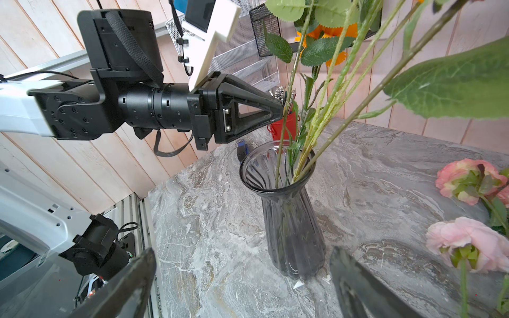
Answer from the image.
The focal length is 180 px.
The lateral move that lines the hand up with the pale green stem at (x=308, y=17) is 69 mm right.
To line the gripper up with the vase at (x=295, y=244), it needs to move 80 mm right.
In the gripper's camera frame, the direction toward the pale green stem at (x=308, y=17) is up.
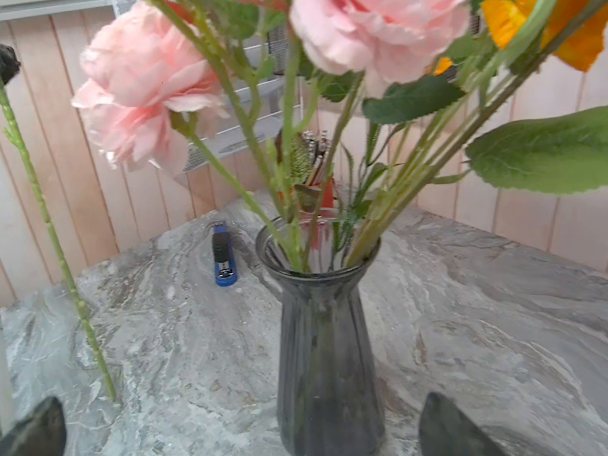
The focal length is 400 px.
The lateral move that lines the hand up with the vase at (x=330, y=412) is 69 mm right.
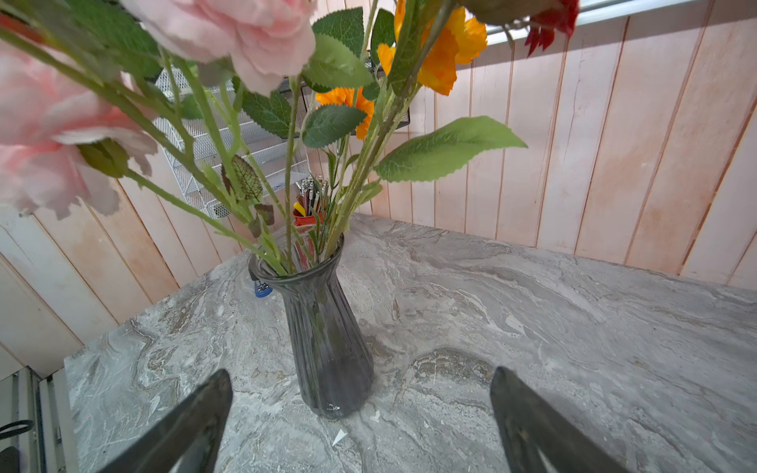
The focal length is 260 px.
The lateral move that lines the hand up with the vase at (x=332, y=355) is 37 mm left.
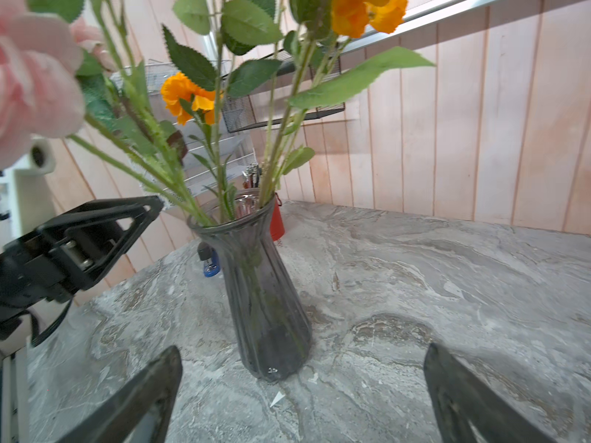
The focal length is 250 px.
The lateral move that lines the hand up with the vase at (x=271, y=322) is 41 mm left.
